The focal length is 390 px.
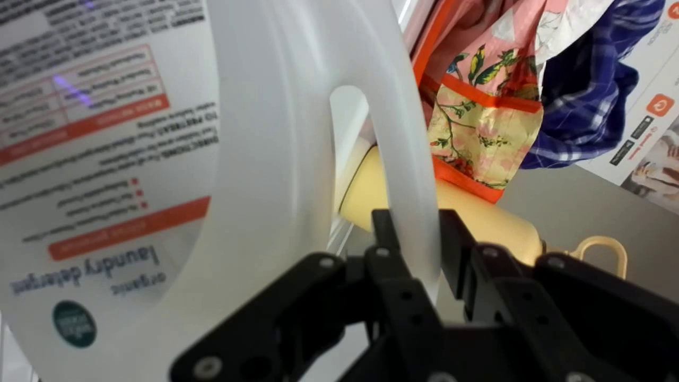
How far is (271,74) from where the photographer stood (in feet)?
0.468

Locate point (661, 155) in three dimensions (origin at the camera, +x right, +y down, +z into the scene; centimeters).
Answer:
(72.4, -8.3, 88.5)

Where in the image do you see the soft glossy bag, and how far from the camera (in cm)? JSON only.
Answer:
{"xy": [482, 127], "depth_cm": 34.1}

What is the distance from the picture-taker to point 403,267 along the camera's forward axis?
0.118 metres

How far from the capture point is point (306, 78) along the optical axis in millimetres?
148

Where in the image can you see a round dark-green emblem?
(75, 323)

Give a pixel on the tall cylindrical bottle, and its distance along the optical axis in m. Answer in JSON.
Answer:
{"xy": [494, 220], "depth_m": 0.400}

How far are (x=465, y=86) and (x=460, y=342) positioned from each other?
0.278 metres

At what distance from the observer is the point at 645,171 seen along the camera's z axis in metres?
0.905

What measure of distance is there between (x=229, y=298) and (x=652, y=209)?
109.5 cm

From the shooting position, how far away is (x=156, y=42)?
13.8cm

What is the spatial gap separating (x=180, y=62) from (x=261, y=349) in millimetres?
106

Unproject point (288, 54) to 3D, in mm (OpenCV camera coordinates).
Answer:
(-20, -50, 142)

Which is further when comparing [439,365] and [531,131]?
[531,131]

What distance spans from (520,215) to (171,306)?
1004 mm

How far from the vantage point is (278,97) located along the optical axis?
0.145m

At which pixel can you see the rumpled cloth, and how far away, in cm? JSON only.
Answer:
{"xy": [577, 106], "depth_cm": 37.9}

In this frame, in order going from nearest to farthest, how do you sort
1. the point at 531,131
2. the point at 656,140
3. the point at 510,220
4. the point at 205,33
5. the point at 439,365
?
1. the point at 439,365
2. the point at 205,33
3. the point at 531,131
4. the point at 510,220
5. the point at 656,140

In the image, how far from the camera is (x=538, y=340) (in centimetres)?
8.0

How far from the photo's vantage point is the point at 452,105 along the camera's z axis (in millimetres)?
345

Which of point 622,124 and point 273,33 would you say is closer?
point 273,33
